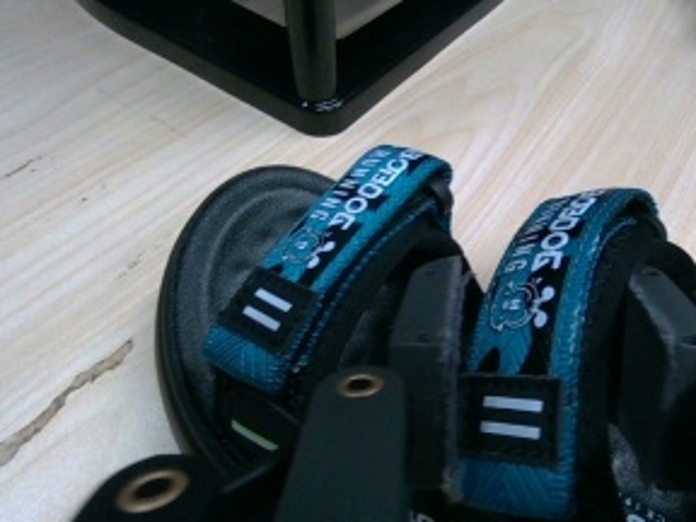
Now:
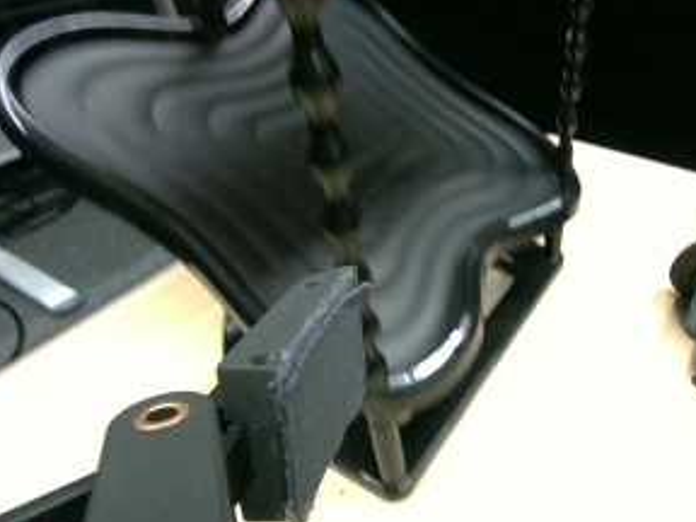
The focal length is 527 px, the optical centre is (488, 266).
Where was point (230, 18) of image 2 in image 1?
out of view
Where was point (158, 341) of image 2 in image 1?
out of view
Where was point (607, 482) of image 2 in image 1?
[625, 161]
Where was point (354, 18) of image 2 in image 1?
out of view
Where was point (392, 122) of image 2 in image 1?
out of view
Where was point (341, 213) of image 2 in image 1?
out of view
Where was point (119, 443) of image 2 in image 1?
on the gripper
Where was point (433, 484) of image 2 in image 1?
[376, 130]
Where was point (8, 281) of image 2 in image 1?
out of view
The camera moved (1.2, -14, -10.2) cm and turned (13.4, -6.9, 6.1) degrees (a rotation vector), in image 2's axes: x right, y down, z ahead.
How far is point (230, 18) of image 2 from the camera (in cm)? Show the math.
Match in image 1: out of view, so can't triangulate
Depth ~ 36.6 cm
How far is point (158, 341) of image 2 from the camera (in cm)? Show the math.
Match in image 1: out of view, so can't triangulate
Depth ~ 41.6 cm
